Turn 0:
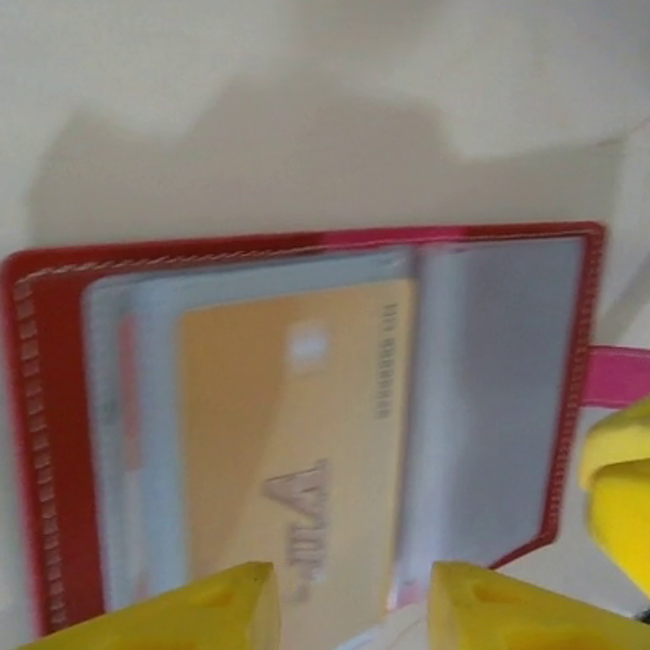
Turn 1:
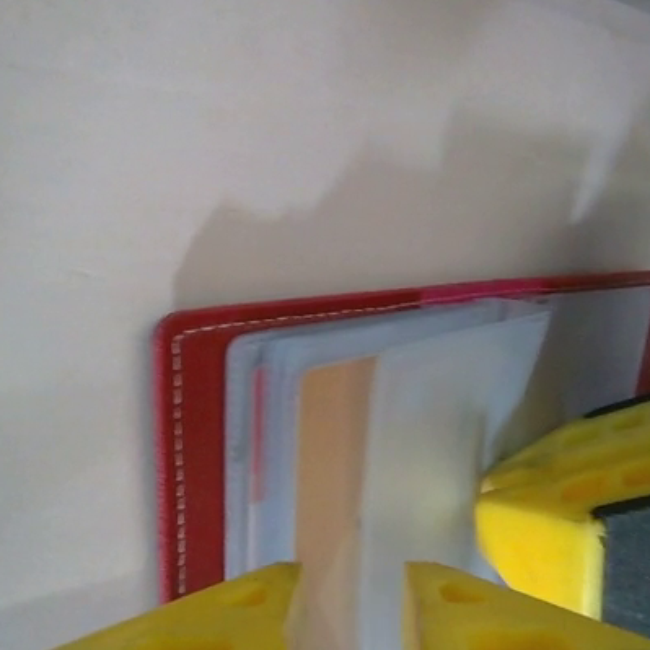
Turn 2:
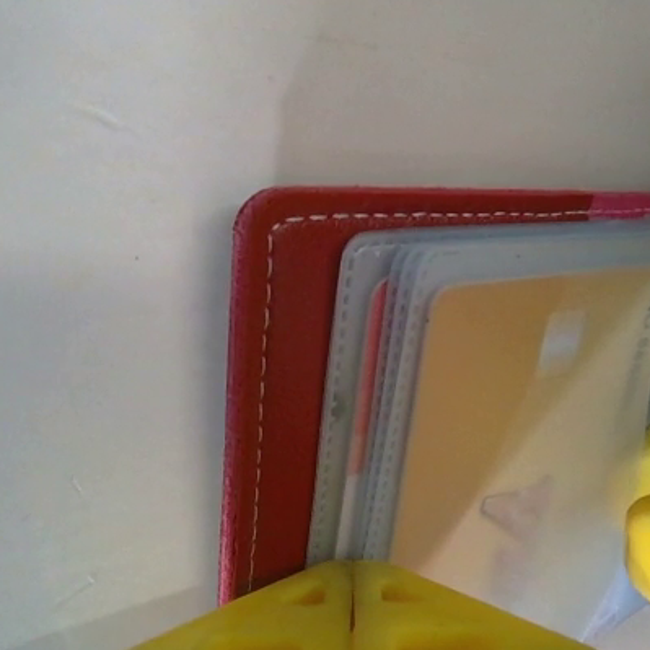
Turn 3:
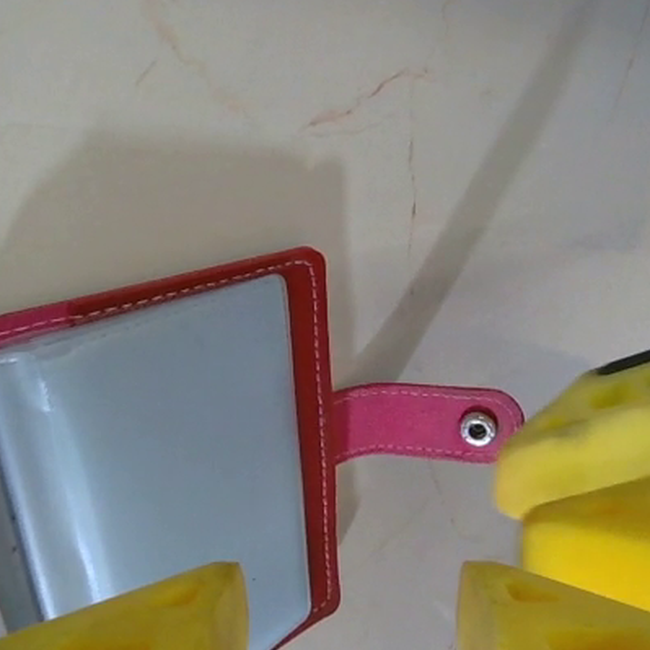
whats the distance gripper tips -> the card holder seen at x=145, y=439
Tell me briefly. Estimated at 2.0 inches.
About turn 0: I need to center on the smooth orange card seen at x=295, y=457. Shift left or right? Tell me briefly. Confirmed: left.
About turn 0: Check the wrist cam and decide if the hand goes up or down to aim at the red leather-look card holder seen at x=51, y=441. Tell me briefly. Up from the camera's view.
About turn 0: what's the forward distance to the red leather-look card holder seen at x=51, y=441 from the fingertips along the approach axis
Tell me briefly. Estimated 0.5 inches.
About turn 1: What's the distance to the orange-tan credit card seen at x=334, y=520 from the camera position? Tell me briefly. Depth: 5.3 inches.
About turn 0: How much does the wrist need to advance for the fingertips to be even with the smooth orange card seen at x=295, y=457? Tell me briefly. 1.3 inches more.
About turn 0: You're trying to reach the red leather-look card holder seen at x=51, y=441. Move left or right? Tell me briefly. Left!
